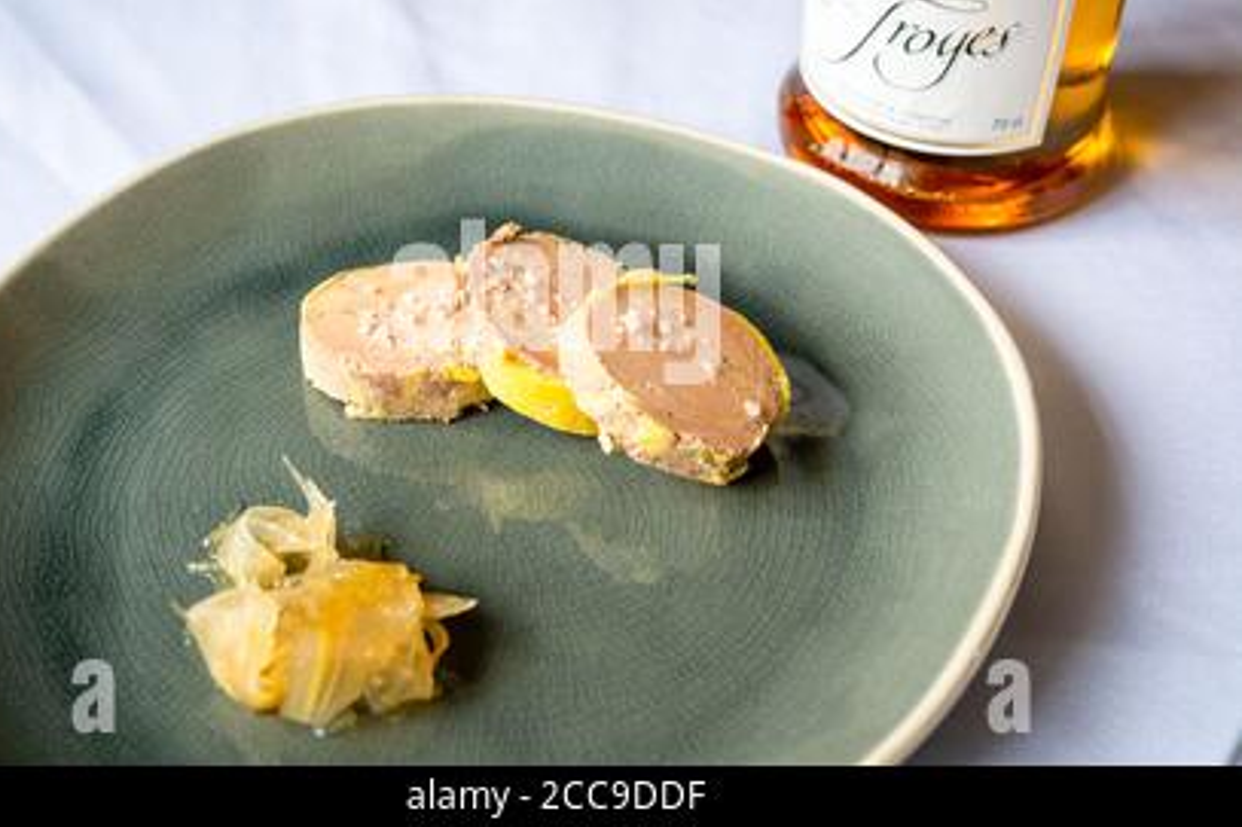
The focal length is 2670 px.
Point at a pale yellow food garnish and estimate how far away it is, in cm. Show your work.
Pixel: (315, 621)
Endpoints: (212, 566), (434, 672)
Apparent span = √((434 - 212)² + (672 - 566)²) = 246 px
Real span ≈ 4.9 cm
Depth = focal length · real span / apparent span = 2670 · 4.9 / 246 = 53.2 cm
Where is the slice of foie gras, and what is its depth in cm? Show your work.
Pixel: (672, 376)
Endpoints: (575, 315), (764, 437)
Apparent span = √((764 - 575)² + (437 - 315)²) = 225 px
Real span ≈ 4.9 cm
Depth = focal length · real span / apparent span = 2670 · 4.9 / 225 = 58.1 cm
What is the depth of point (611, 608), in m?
0.557
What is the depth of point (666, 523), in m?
0.574
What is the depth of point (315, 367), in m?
0.604
